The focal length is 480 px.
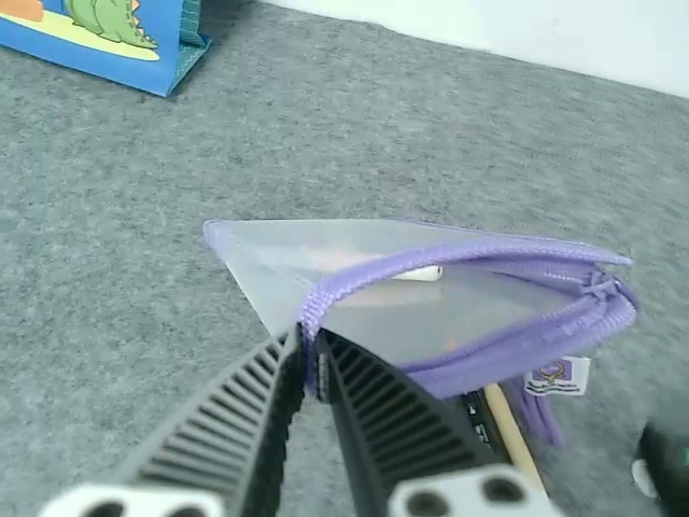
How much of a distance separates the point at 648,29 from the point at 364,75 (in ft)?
0.800

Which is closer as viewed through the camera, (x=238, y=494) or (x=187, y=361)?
(x=238, y=494)

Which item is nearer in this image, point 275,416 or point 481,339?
point 275,416

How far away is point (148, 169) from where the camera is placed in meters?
0.359

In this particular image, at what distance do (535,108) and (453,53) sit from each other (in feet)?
0.302

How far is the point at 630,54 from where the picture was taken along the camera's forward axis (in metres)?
0.434

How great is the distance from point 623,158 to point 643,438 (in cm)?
22.8

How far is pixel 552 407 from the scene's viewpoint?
0.290 m

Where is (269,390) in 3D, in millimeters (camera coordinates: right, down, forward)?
(-15, 27, 100)

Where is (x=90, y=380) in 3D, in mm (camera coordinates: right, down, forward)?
(-144, 70, 280)

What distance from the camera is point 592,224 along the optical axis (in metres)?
0.365

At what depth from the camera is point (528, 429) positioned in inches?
11.14

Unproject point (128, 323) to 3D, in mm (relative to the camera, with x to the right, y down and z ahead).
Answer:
(-130, 39, 299)

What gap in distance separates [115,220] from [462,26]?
0.343 metres

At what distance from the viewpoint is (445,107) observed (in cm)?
41.6

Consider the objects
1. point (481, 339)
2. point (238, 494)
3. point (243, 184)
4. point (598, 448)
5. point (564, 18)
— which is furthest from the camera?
point (564, 18)

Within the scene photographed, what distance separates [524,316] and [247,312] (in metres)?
0.197

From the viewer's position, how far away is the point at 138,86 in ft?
1.282

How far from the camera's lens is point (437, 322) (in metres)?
0.157

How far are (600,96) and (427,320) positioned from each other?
0.382 metres

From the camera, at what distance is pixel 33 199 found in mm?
340

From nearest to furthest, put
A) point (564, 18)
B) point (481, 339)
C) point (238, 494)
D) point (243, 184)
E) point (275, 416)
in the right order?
point (238, 494), point (275, 416), point (481, 339), point (243, 184), point (564, 18)

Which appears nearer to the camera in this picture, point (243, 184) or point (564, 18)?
point (243, 184)
